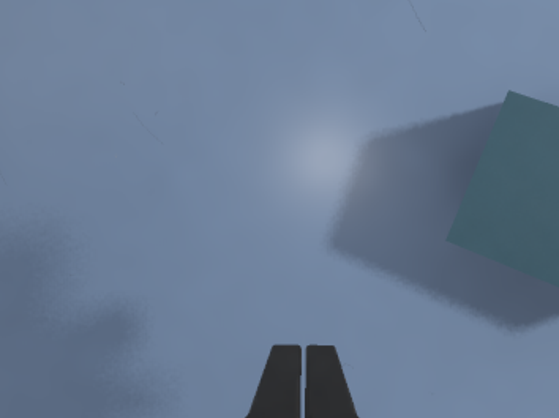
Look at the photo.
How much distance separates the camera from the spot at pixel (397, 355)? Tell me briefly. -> The camera is 10.3 in from the spot at pixel (397, 355).
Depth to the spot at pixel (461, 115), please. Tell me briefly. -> The depth is 9.2 in.
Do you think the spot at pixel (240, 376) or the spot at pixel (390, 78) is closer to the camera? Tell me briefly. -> The spot at pixel (390, 78), by the look of it.
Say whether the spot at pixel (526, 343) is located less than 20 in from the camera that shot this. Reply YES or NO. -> YES
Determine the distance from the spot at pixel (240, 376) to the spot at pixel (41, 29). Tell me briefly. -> roughly 8.6 in
